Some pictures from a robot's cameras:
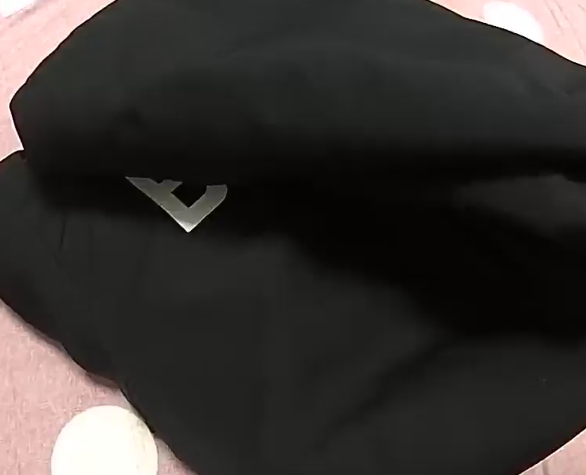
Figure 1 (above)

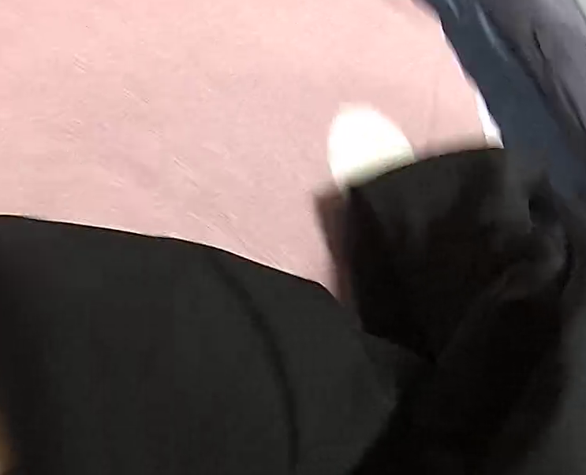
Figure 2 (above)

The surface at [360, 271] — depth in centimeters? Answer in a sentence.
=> The surface at [360, 271] appears at a camera distance of 18.9 cm.
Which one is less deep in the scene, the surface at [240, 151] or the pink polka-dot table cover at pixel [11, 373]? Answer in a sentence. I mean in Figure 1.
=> Between the surface at [240, 151] and the pink polka-dot table cover at pixel [11, 373], the one closer to the camera is the surface at [240, 151].
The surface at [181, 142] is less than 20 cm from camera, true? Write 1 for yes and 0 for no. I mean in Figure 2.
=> 1
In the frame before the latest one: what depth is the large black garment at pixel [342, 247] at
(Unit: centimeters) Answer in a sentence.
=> The large black garment at pixel [342, 247] sits 24.7 cm from the camera.
